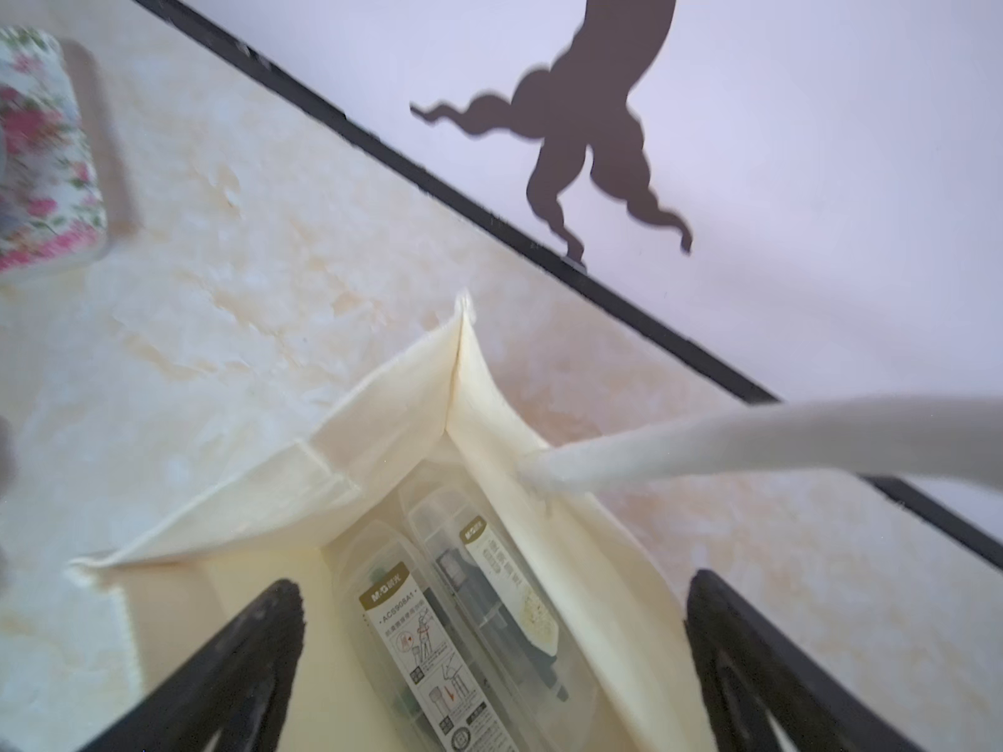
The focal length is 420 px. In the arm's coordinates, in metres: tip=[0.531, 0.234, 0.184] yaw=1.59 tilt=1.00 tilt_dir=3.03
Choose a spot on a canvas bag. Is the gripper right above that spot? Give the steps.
Canvas bag: pixel (248, 534)
Spot straight below the gripper: (441, 612)
Offset right in the picture ≈ -0.069 m
Offset up in the picture ≈ 0.017 m
Picture right, in the arm's axes = (cos(yaw), sin(yaw)) = (cos(1.59), sin(1.59)) = (-0.019, 1.000)
Picture up, in the arm's axes = (-sin(yaw), cos(yaw)) = (-1.000, -0.019)
Move = offset right * picture right + offset up * picture up = -0.069 * (-0.019, 1.000) + 0.017 * (-1.000, -0.019) = (-0.016, -0.069) m
Goal = tip + move = (0.531, 0.234) + (-0.016, -0.069) = (0.515, 0.165) m
Distance to move = sqrt((-0.016)^2 + (-0.069)^2) = 0.071 m
Lined up (within 0.02 m)? 0.071 >= 0.02, so no
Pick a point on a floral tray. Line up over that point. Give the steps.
Floral tray: pixel (39, 225)
Spot straight below the gripper: (441, 612)
Offset right in the picture ≈ -0.271 m
Offset up in the picture ≈ 0.198 m
Picture right, in the arm's axes = (cos(yaw), sin(yaw)) = (cos(1.59), sin(1.59)) = (-0.019, 1.000)
Picture up, in the arm's axes = (-sin(yaw), cos(yaw)) = (-1.000, -0.019)
Move = offset right * picture right + offset up * picture up = -0.271 * (-0.019, 1.000) + 0.198 * (-1.000, -0.019) = (-0.193, -0.275) m
Goal = tip + move = (0.531, 0.234) + (-0.193, -0.275) = (0.338, -0.041) m
Distance to move = sqrt((-0.193)^2 + (-0.275)^2) = 0.336 m
Lined up already (within 0.02 m)? 0.336 >= 0.02, so no
